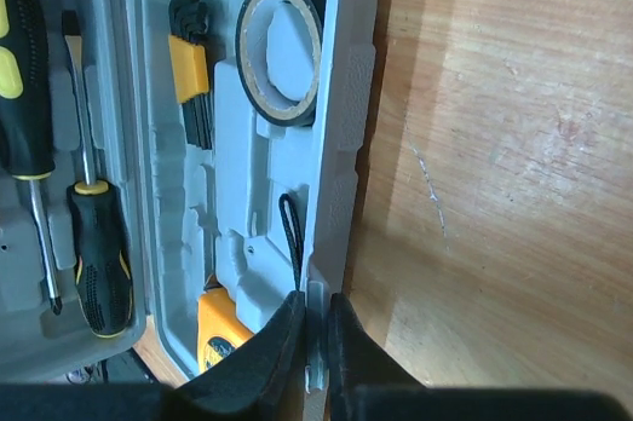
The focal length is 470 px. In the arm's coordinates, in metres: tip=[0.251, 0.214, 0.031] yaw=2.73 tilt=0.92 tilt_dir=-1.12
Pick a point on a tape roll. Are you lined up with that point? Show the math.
Tape roll: pixel (280, 24)
Spot straight below the gripper: (368, 284)
Offset right in the image ≈ -0.023 m
Offset up in the image ≈ 0.084 m
Image right, in the arm's axes = (cos(yaw), sin(yaw)) = (cos(2.73), sin(2.73)) = (-0.916, 0.400)
Image up, in the arm's axes = (-sin(yaw), cos(yaw)) = (-0.400, -0.916)
Move = offset right × image right + offset up × image up = -0.023 × (-0.916, 0.400) + 0.084 × (-0.400, -0.916) = (-0.013, -0.086) m
New position = tip + move = (0.251, 0.214) + (-0.013, -0.086) = (0.238, 0.128) m
Length of the move = √((-0.013)² + (-0.086)²) = 0.087 m
Lined up (within 0.02 m)? 0.087 ≥ 0.02, so no
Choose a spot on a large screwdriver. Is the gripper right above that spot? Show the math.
Large screwdriver: pixel (6, 21)
Spot straight below the gripper: (368, 284)
Offset right in the image ≈ -0.116 m
Offset up in the image ≈ 0.088 m
Image right, in the arm's axes = (cos(yaw), sin(yaw)) = (cos(2.73), sin(2.73)) = (-0.916, 0.400)
Image up, in the arm's axes = (-sin(yaw), cos(yaw)) = (-0.400, -0.916)
Move = offset right × image right + offset up × image up = -0.116 × (-0.916, 0.400) + 0.088 × (-0.400, -0.916) = (0.071, -0.127) m
New position = tip + move = (0.251, 0.214) + (0.071, -0.127) = (0.322, 0.087) m
Length of the move = √(0.071² + (-0.127)²) = 0.145 m
Lined up (within 0.02 m)? 0.145 ≥ 0.02, so no
